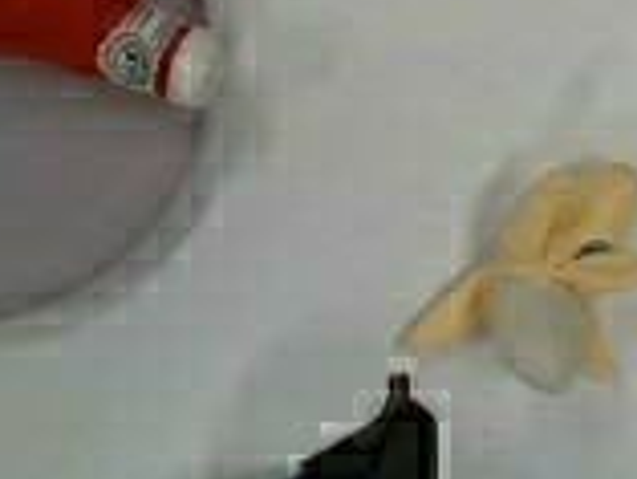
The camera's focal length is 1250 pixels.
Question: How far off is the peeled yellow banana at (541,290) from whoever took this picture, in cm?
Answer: 55

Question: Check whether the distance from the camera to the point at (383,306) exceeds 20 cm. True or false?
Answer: true

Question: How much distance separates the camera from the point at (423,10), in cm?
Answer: 58

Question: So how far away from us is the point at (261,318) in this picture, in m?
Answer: 0.58

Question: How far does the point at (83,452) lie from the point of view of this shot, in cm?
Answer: 59

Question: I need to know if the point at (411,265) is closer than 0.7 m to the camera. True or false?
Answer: true

